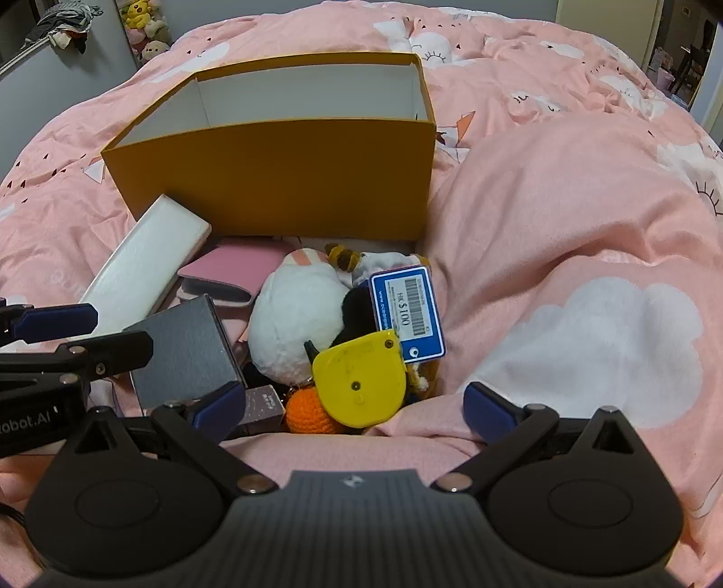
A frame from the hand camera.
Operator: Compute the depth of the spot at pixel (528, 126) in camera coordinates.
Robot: About 11.0 in
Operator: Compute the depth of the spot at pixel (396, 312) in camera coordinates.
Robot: About 8.2 in
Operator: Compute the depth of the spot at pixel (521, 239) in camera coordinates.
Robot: About 8.0 in
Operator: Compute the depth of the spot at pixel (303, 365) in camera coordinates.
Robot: About 8.1 in
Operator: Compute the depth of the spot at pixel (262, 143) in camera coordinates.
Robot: About 8.9 in
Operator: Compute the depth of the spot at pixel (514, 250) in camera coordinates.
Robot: About 8.1 in
